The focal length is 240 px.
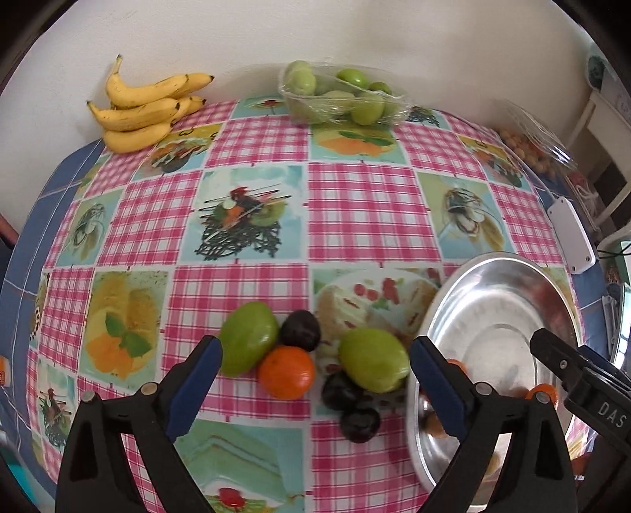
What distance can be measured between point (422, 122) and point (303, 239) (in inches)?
12.08

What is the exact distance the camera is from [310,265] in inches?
7.97

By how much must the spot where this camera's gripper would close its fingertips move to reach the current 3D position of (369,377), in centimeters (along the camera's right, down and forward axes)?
(3.3, 2.9, 0.3)

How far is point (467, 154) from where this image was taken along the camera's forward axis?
28.4 centimetres

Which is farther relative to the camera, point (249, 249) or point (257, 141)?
point (257, 141)

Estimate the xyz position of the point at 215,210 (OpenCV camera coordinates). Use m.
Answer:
(-0.100, -0.062, 0.227)

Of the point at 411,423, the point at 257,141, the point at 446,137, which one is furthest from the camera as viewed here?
the point at 446,137

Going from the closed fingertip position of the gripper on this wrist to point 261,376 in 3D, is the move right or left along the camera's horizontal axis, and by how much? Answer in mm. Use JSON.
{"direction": "left", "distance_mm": 34}

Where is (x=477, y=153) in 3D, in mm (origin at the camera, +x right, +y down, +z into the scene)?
(263, -190, 290)

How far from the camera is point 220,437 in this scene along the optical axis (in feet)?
0.464

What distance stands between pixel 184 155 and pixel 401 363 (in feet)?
1.119

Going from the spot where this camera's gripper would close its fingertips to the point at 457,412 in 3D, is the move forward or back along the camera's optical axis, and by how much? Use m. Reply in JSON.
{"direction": "back", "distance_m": 0.068}

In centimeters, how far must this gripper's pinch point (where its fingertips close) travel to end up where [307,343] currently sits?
3.1

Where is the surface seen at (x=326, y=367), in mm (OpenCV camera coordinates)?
(9, 71, 169)

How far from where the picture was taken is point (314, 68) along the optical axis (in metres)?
0.260

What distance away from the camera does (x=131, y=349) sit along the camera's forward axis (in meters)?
0.165

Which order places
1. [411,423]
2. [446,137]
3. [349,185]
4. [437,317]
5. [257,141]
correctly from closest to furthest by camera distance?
[411,423], [437,317], [349,185], [257,141], [446,137]

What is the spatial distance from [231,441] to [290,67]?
1.436 feet

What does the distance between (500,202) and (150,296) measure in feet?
1.391

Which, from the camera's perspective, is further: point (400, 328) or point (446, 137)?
point (446, 137)

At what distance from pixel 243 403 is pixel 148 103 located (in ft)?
1.386

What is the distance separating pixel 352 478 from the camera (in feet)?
0.425

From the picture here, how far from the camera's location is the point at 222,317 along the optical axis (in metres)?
0.183

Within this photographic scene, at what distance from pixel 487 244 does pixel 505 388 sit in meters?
0.154

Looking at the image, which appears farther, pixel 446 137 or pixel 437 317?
pixel 446 137

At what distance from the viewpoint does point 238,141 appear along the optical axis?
10.83 inches

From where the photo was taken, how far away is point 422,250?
0.211 meters
